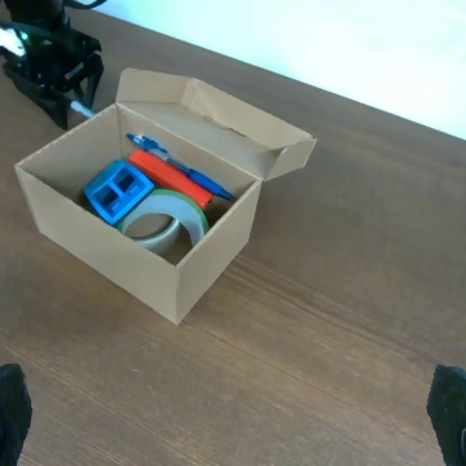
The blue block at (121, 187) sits 33.9 cm from the gripper's fingertips.
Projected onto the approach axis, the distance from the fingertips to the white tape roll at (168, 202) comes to 32.3 cm.
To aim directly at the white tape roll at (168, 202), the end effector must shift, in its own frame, down.
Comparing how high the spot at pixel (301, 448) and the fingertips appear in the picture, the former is lower.
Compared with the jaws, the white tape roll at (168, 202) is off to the left.
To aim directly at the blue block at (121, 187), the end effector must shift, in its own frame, down.
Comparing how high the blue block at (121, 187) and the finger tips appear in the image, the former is higher.
